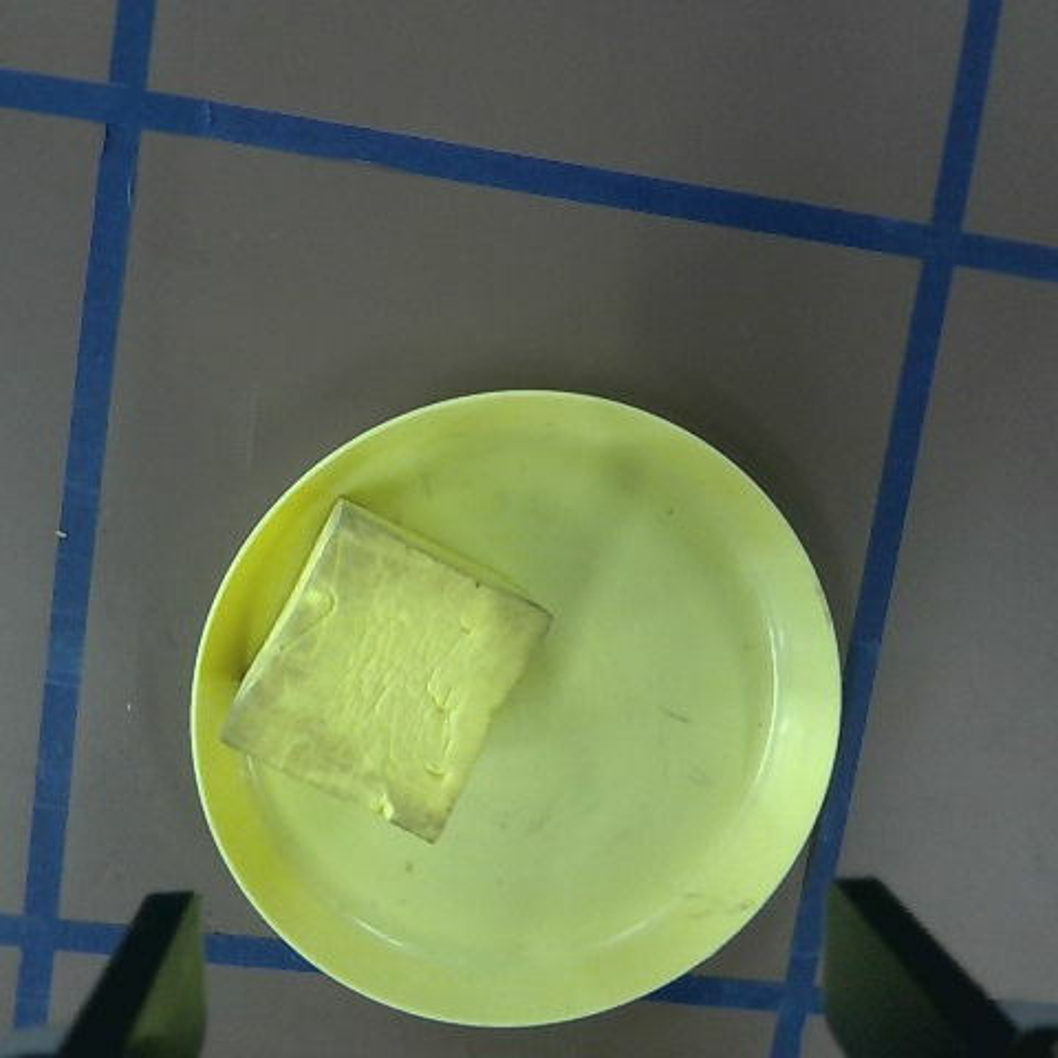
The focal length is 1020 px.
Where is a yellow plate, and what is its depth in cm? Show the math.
Pixel: (646, 787)
Endpoints: (192, 708), (836, 708)
Apparent span = 836 - 192 = 644 px
True span: about 18.6 cm
Depth = focal length * true span / apparent span = 1020 * 18.6 / 644 = 29.5 cm
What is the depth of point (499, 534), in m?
0.296
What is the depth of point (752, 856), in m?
0.308
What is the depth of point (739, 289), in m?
0.296
